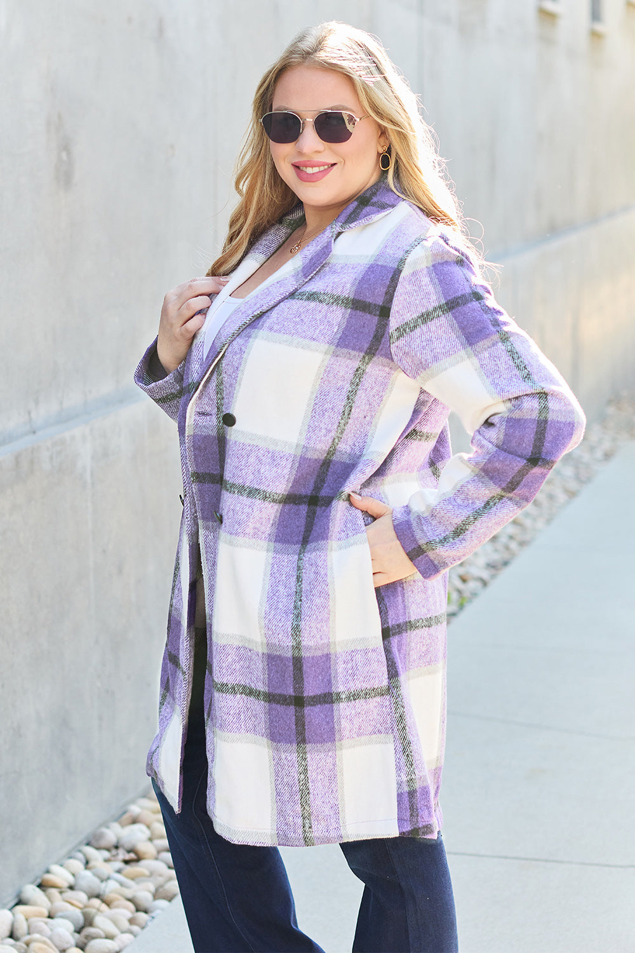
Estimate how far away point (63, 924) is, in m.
2.865
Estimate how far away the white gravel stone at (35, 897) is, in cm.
296.1
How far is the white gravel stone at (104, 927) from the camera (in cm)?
288.3
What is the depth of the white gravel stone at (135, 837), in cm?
332.4
